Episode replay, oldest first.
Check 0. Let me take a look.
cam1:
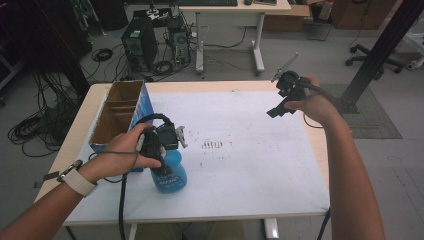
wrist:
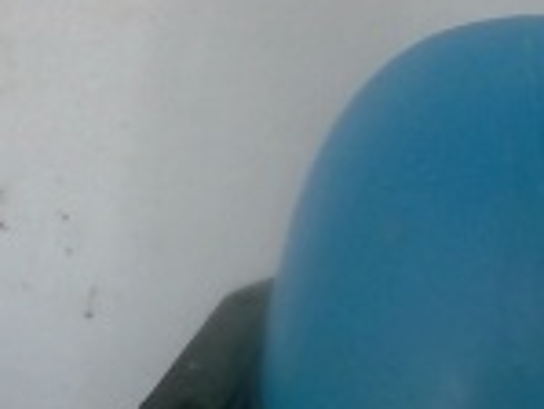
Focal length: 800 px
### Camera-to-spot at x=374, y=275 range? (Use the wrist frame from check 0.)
7.9 cm

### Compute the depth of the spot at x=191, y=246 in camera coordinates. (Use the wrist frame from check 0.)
26.2 cm

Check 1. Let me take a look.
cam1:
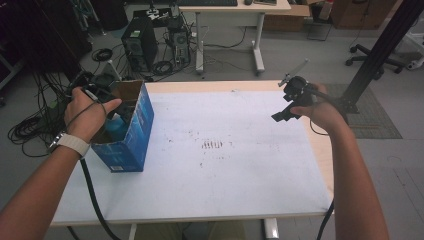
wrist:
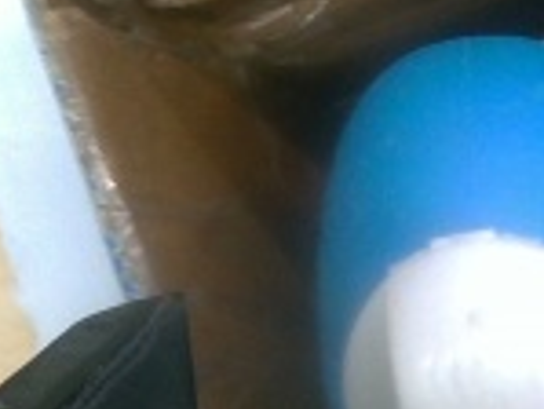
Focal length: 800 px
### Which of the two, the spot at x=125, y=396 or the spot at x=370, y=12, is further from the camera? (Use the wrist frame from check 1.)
the spot at x=370, y=12

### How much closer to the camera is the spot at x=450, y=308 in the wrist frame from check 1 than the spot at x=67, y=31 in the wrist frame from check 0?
18.7 cm

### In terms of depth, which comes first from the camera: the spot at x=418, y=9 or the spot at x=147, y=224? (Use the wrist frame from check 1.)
the spot at x=147, y=224

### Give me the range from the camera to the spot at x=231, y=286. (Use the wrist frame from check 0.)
25.9 cm

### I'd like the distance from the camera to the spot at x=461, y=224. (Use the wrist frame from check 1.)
9.2 cm

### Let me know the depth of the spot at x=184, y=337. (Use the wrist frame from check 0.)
26.5 cm

